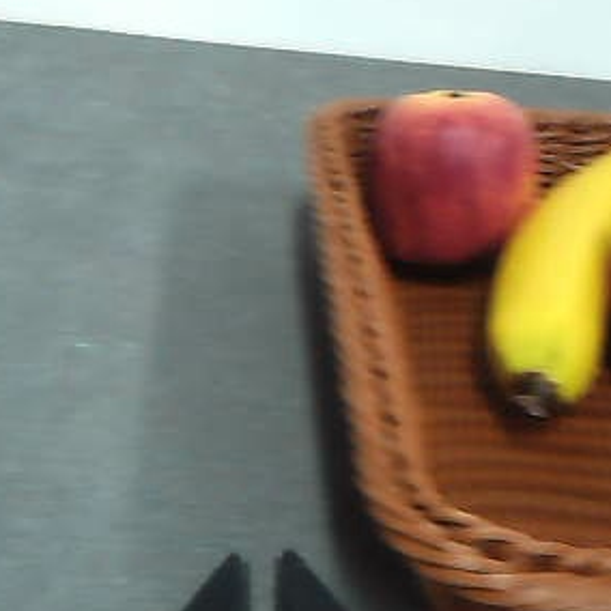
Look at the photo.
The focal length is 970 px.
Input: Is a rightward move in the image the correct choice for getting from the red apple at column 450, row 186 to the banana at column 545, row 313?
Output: Yes
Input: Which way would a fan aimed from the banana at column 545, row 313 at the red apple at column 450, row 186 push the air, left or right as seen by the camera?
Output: Left
